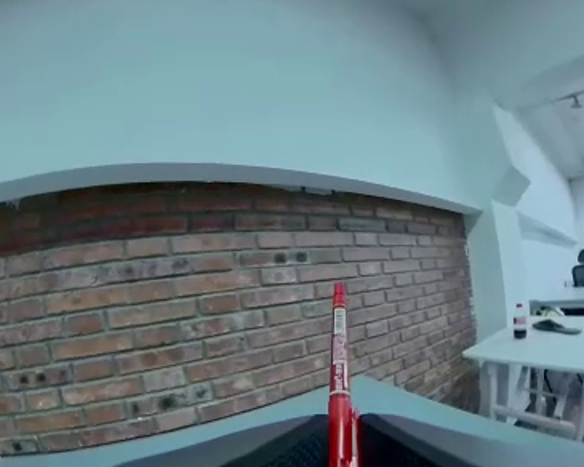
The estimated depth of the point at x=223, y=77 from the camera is 67.4 centimetres.
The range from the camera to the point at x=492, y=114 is 103.5 centimetres.
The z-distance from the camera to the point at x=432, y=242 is 103.6 centimetres.
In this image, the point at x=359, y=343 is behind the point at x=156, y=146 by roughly 19.9 centimetres.
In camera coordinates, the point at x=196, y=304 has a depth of 61.7 centimetres.
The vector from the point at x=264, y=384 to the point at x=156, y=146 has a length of 68.0 centimetres.
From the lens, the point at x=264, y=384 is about 61.1 centimetres away.
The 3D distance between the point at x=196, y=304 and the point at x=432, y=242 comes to 102.2 centimetres.
